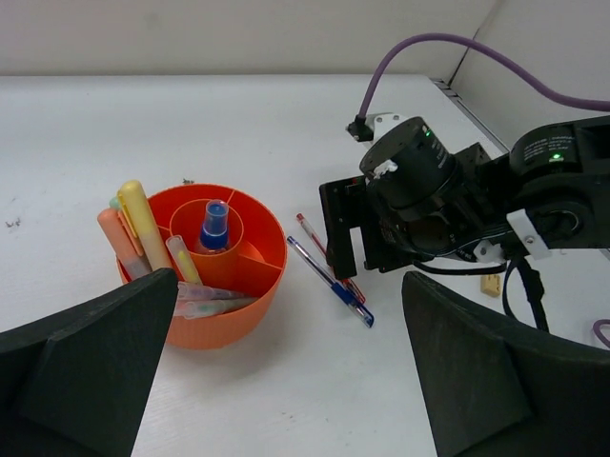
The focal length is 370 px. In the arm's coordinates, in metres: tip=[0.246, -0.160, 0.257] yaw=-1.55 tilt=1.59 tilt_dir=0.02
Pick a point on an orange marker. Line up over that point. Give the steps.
Orange marker: at (118, 242)
Going straight down, the gripper lands at: (230, 425)
Offset right in the picture ≈ -0.110 m
Offset up in the picture ≈ 0.098 m
Picture right, in the arm's axes = (cos(yaw), sin(yaw)) = (cos(-1.55), sin(-1.55)) = (0.021, -1.000)
Picture up, in the arm's axes = (-sin(yaw), cos(yaw)) = (1.000, 0.021)
Move = offset right × picture right + offset up × picture up = -0.110 × (0.021, -1.000) + 0.098 × (1.000, 0.021) = (0.096, 0.112) m
Target = tip + move = (0.246, -0.160) + (0.096, 0.112) = (0.342, -0.048) m
Distance to move = √(0.096² + 0.112²) = 0.148 m
Lined up before the move (within 0.02 m)? 0.148 ≥ 0.02, so no
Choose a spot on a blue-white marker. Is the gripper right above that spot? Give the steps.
Blue-white marker: at (214, 228)
Going straight down, the gripper lands at: (230, 425)
Offset right in the picture ≈ -0.038 m
Offset up in the picture ≈ 0.103 m
Picture right, in the arm's axes = (cos(yaw), sin(yaw)) = (cos(-1.55), sin(-1.55)) = (0.021, -1.000)
Picture up, in the arm's axes = (-sin(yaw), cos(yaw)) = (1.000, 0.021)
Move = offset right × picture right + offset up × picture up = -0.038 × (0.021, -1.000) + 0.103 × (1.000, 0.021) = (0.102, 0.040) m
Target = tip + move = (0.246, -0.160) + (0.102, 0.040) = (0.348, -0.120) m
Distance to move = √(0.102² + 0.040²) = 0.110 m
Lined up (within 0.02 m)? 0.110 ≥ 0.02, so no
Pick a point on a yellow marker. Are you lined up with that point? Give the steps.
Yellow marker: at (143, 221)
Going straight down, the gripper lands at: (230, 425)
Offset right in the picture ≈ -0.095 m
Offset up in the picture ≈ 0.112 m
Picture right, in the arm's axes = (cos(yaw), sin(yaw)) = (cos(-1.55), sin(-1.55)) = (0.021, -1.000)
Picture up, in the arm's axes = (-sin(yaw), cos(yaw)) = (1.000, 0.021)
Move = offset right × picture right + offset up × picture up = -0.095 × (0.021, -1.000) + 0.112 × (1.000, 0.021) = (0.110, 0.097) m
Target = tip + move = (0.246, -0.160) + (0.110, 0.097) = (0.356, -0.063) m
Distance to move = √(0.110² + 0.097²) = 0.147 m
Lined up (within 0.02 m)? 0.147 ≥ 0.02, so no
